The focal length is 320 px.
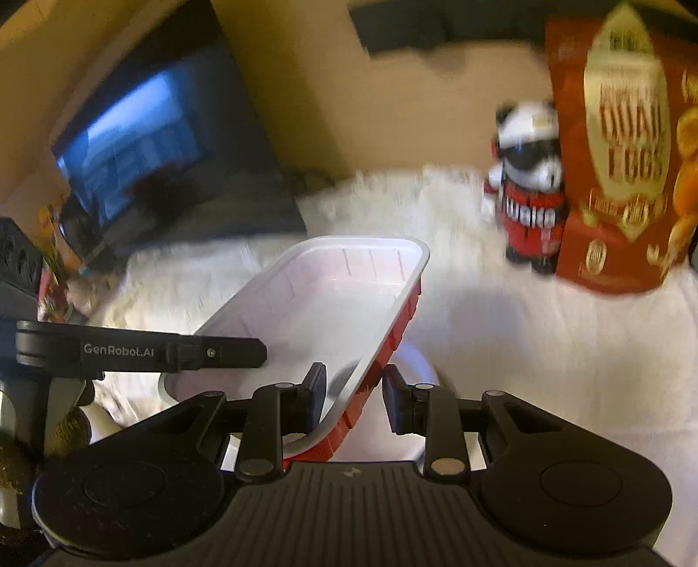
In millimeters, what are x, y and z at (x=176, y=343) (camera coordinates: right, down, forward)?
(-84, 25, 139)

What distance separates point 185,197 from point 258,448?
60.3 cm

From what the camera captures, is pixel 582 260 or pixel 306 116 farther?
pixel 306 116

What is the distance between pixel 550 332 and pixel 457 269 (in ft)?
0.559

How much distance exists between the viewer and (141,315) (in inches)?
25.30

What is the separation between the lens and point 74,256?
0.781m

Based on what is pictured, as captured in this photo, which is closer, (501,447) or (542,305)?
(501,447)

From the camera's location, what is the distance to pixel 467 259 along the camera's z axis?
46.8 cm

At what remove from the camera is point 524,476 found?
49mm

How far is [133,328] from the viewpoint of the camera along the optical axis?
25.53 inches

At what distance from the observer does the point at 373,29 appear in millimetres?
321

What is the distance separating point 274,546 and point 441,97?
489 millimetres

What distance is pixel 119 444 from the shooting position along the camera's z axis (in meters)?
0.052

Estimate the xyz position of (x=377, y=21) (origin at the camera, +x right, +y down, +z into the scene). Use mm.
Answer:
(36, -352, 309)

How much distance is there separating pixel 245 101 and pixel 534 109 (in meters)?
0.356

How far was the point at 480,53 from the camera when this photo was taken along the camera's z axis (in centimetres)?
31.0

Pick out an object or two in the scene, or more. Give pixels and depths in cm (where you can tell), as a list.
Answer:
- tray [340, 300]
- dark screen [144, 143]: 46.3 cm
- red egg box [620, 174]

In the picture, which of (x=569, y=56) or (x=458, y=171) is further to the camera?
(x=458, y=171)
